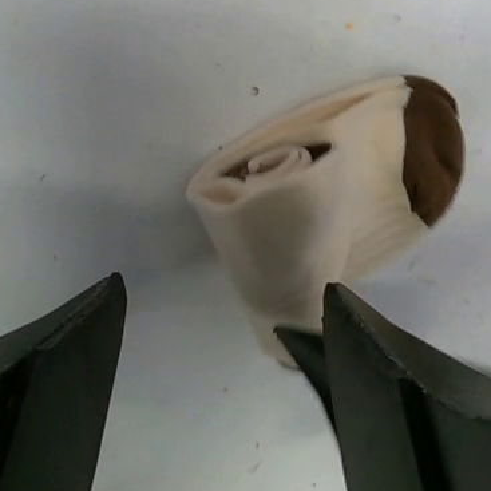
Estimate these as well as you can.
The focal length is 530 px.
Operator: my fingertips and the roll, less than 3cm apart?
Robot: No
